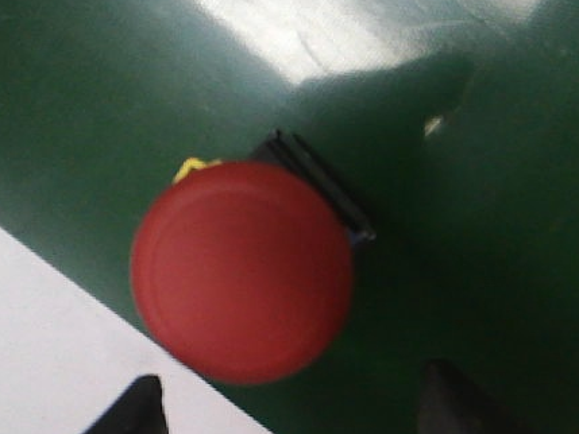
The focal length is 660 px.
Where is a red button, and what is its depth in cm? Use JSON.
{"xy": [243, 262], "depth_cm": 10.9}
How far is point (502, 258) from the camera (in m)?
0.180
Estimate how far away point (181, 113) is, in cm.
18.5
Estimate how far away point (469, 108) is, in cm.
17.4
